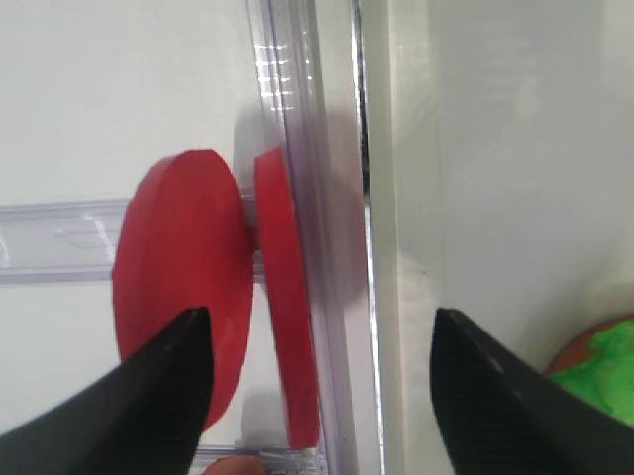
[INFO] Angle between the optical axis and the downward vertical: 25 degrees
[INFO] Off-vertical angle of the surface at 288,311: 71 degrees
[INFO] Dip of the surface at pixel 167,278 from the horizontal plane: 86 degrees
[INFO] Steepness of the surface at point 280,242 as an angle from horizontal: 42 degrees
